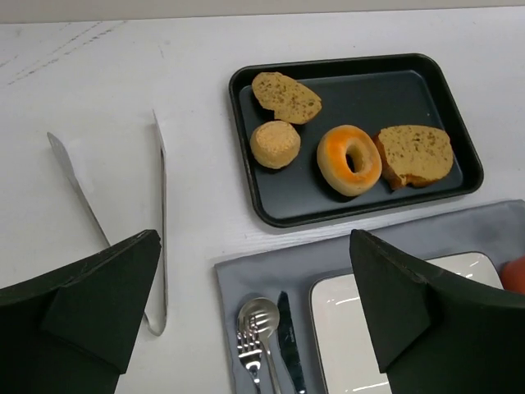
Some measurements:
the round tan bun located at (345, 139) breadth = 8 cm
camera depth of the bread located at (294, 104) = 43 cm
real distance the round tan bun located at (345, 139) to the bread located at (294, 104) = 8 cm
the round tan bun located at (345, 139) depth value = 42 cm
